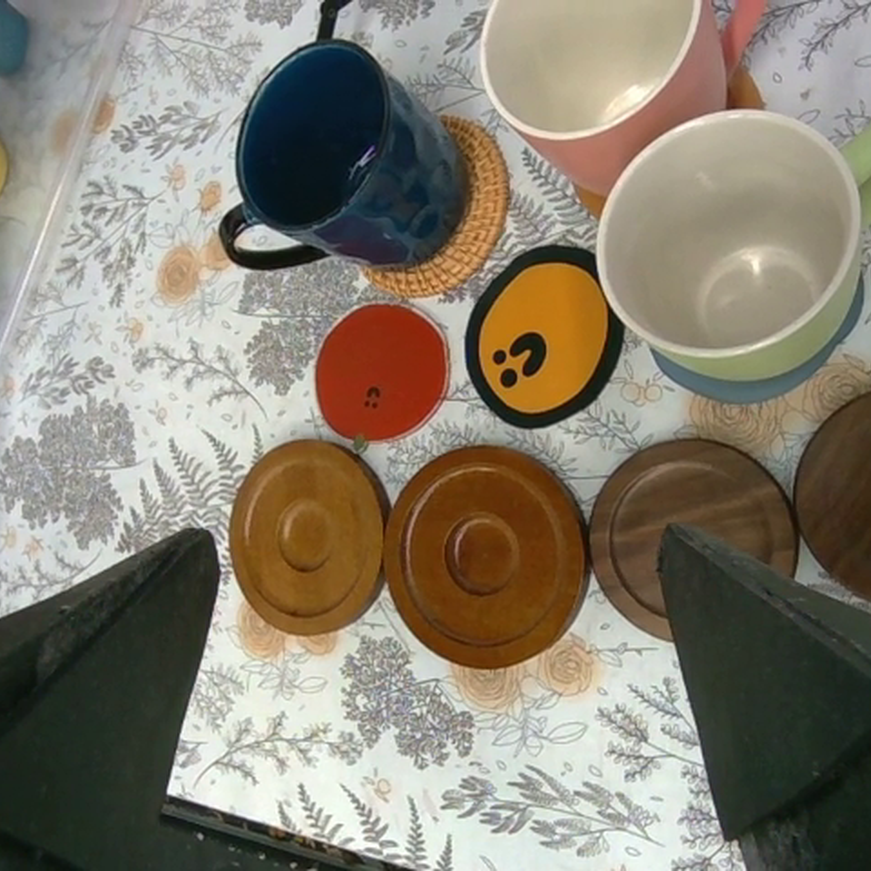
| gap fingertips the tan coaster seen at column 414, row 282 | 30cm. |
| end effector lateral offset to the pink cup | 7cm right. |
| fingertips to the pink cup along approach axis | 27cm. |
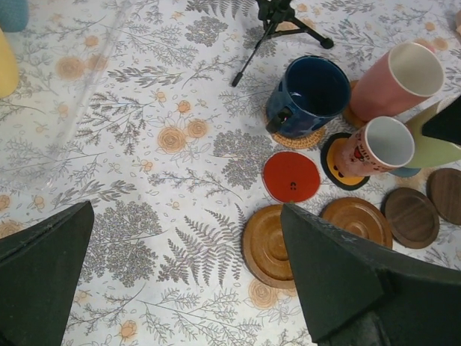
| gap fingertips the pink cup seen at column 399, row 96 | 40cm. |
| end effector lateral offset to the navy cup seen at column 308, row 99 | 18cm right. |
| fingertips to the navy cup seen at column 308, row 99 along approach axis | 31cm. |
